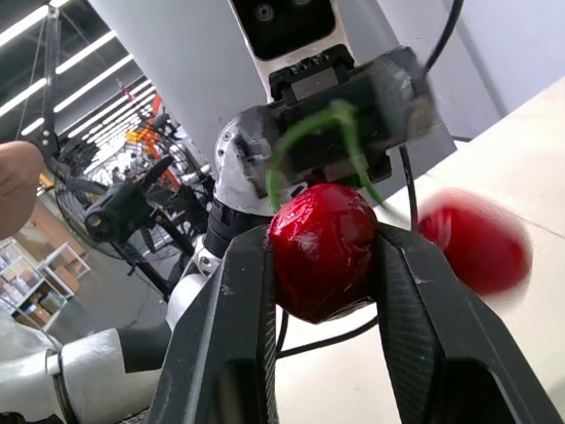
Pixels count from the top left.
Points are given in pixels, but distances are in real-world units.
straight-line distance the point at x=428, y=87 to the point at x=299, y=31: 3 in
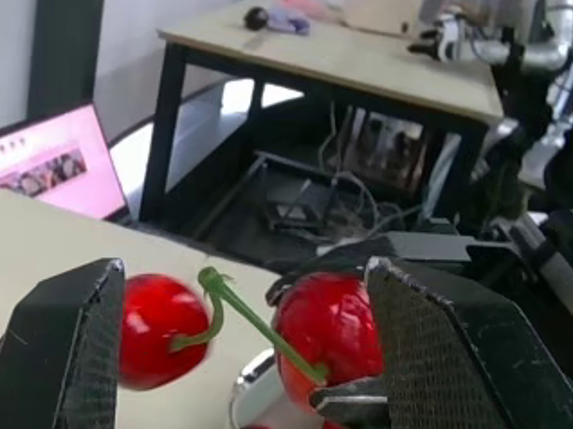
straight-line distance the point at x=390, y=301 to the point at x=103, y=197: 42 in
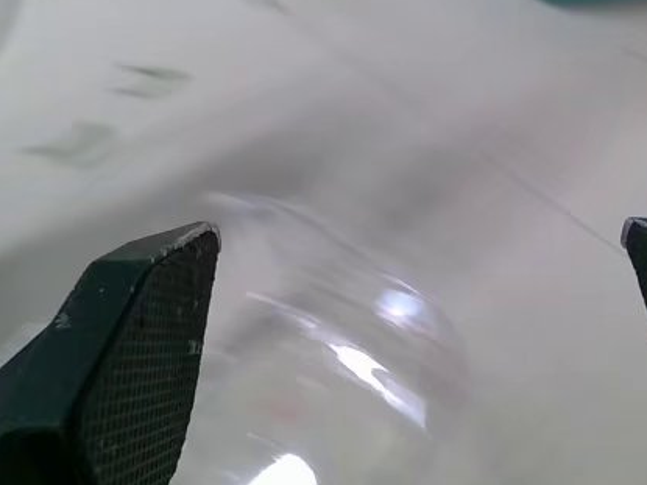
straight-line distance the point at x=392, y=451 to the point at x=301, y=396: 2 in
